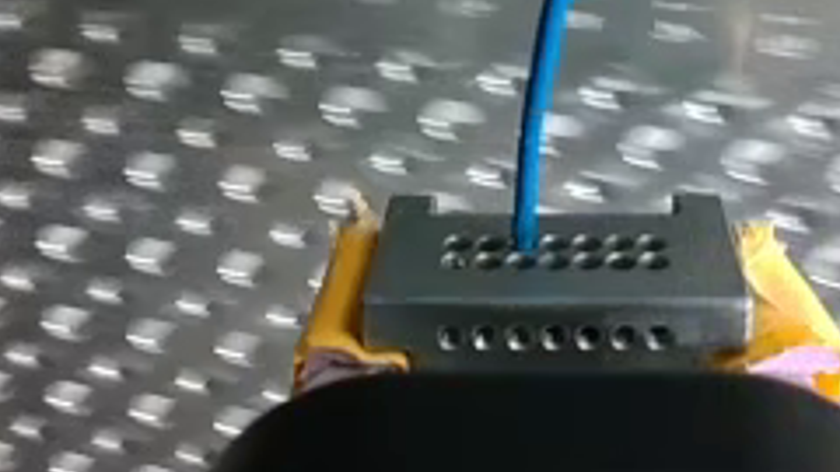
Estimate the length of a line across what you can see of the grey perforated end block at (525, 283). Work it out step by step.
Physical size: about 4.0 cm
Edge pixels: (369, 283), (743, 283)
Size in the image = 743 - 369 = 374 px
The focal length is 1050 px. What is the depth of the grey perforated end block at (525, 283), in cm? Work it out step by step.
Depth = focal length * physical size / size in the image = 1050 * 4.0 / 374 = 11.2 cm
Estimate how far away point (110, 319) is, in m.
0.232
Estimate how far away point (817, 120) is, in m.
0.197
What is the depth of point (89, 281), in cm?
23.0
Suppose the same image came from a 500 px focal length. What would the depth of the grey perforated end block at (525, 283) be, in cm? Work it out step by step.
Depth = focal length * physical size / size in the image = 500 * 4.0 / 374 = 5.3 cm
